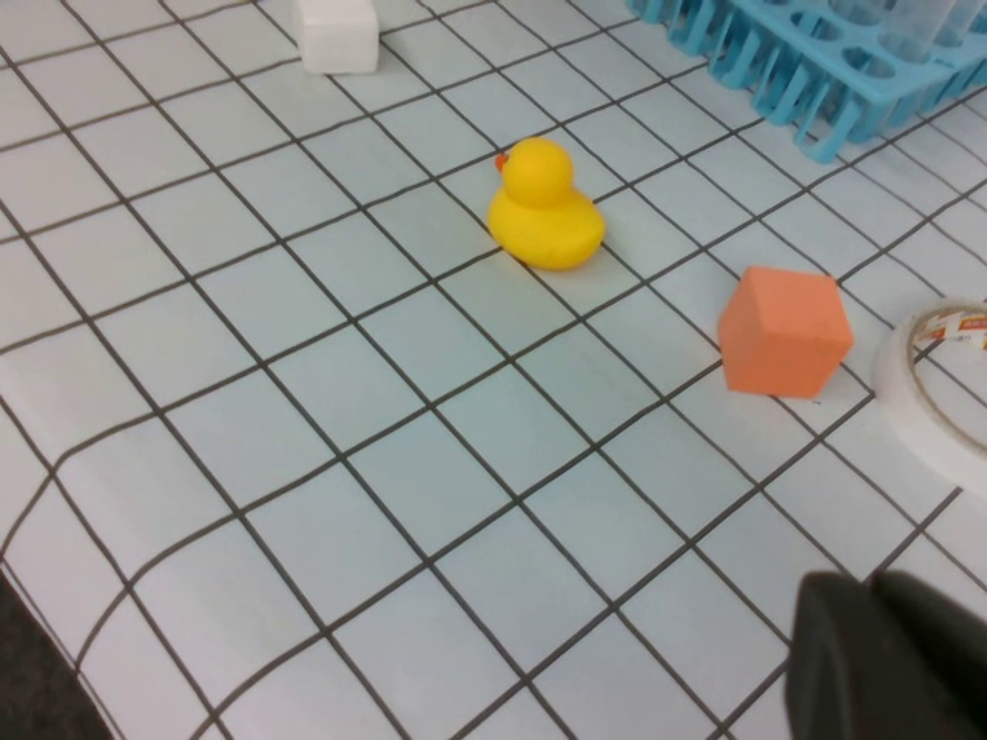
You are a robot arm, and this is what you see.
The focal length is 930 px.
how wide would u say the orange cube is
Reply in plain English. Looks like 0.054 m.
depth of the orange cube
Reply in plain English. Close to 0.356 m.
How much distance separates the camera from the test tube at x=913, y=23? Reply in plain English. 0.458 m or so.
